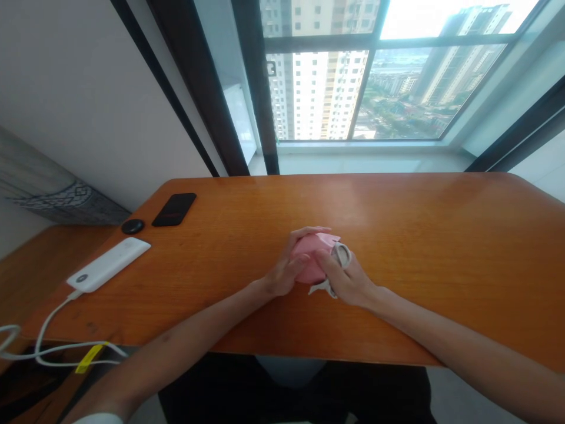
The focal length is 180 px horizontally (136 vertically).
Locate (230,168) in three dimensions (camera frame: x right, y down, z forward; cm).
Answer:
(-21.3, -23.8, 76.4)

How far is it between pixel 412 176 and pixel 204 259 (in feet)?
2.42

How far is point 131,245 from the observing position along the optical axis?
0.46 meters

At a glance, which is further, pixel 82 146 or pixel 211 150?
pixel 82 146

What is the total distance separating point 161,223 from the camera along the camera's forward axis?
1.766 feet

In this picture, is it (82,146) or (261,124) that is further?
(82,146)

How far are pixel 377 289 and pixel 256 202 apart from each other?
1.338 feet

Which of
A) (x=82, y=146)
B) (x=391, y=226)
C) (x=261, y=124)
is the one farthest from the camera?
(x=82, y=146)

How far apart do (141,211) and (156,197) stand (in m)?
0.08

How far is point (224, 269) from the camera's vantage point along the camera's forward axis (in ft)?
1.35

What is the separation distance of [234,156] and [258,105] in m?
0.24

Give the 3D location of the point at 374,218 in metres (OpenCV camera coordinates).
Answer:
(0.239, 0.022, 0.462)

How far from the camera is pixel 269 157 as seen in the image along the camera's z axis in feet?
2.40

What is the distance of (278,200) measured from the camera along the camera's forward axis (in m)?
0.55

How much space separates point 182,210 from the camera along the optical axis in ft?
1.86

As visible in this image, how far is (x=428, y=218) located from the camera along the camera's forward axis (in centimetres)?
44.6

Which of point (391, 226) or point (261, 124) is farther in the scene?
point (261, 124)

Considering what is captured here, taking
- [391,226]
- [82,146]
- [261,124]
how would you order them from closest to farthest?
[391,226] → [261,124] → [82,146]

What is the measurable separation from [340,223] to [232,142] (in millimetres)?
543

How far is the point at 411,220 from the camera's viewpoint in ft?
1.46

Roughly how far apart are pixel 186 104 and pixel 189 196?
339 millimetres

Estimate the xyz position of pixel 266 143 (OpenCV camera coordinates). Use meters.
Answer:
(-0.060, -0.334, 0.674)

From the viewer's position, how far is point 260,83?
1.734ft
